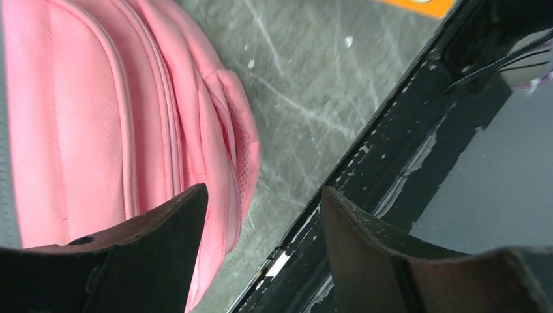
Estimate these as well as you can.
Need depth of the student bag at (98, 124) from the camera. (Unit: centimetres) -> 14.9
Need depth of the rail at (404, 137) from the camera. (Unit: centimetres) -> 31.9
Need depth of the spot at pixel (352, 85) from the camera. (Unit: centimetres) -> 29.7
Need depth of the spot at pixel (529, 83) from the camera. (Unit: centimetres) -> 35.8
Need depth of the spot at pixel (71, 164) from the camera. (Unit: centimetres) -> 14.4
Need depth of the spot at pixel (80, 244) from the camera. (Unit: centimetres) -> 7.0
